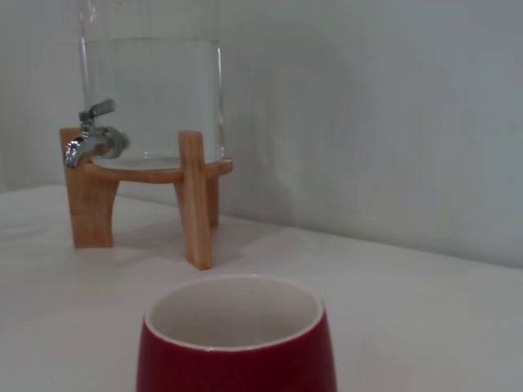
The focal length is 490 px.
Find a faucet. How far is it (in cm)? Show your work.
Position in the image: (106, 142)
Endpoints: (81, 111), (97, 155)
Span in the image = sqrt((97 - 81)^2 + (155 - 111)^2) = 47 px
Actual span: about 4.4 cm
Distance from the camera = focal length * actual span / span in the image = 490 * 4.4 / 47 = 45.9 cm
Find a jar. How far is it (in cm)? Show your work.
Position in the image: (151, 51)
Endpoints: (83, 86), (220, 81)
Span in the image = sqrt((220 - 83)^2 + (86 - 81)^2) = 137 px
Actual span: about 14.3 cm
Distance from the camera = focal length * actual span / span in the image = 490 * 14.3 / 137 = 51.1 cm
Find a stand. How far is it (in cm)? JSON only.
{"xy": [91, 183], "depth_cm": 57.4}
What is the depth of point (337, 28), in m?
0.573
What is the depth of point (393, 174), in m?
0.574
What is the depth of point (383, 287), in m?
0.468
